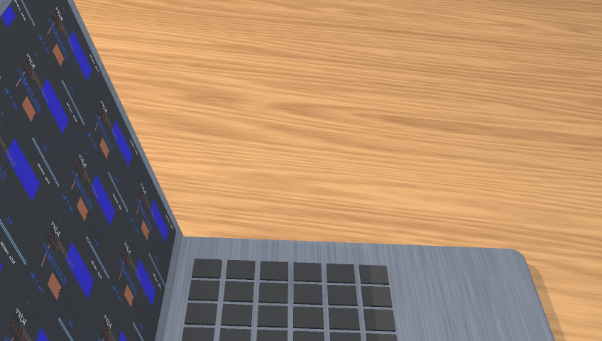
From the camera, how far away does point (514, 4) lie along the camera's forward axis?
899 millimetres

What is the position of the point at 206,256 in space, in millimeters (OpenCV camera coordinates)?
(-55, 50, 497)

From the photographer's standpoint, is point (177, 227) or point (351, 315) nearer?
point (351, 315)

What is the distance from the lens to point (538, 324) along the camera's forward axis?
0.462 m

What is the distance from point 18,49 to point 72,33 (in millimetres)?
67

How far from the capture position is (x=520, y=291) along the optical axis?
0.485m

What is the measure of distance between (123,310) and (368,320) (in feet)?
0.439

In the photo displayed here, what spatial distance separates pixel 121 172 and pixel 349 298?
14.1cm

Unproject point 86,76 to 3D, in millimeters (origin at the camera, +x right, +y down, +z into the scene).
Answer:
(-106, -47, 425)

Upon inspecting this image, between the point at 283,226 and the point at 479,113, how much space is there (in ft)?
0.744

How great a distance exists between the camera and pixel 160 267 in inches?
18.09

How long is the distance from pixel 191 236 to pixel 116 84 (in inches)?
8.54

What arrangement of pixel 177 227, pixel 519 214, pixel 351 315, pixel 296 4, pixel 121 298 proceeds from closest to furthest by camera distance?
pixel 121 298 → pixel 351 315 → pixel 177 227 → pixel 519 214 → pixel 296 4

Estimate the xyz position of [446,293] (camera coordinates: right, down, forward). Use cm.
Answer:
(8.1, 6.9, 48.0)

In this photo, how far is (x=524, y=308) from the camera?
18.61 inches

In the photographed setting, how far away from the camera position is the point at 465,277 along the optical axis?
493mm

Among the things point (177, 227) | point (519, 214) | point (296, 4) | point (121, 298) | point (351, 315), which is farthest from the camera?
point (296, 4)

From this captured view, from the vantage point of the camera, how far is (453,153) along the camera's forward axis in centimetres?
63.4

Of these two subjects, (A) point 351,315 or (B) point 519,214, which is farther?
(B) point 519,214

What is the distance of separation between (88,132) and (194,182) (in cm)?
18.0

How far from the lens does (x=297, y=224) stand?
54.9 cm

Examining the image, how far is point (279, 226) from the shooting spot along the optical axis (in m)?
0.545

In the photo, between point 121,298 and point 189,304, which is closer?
point 121,298
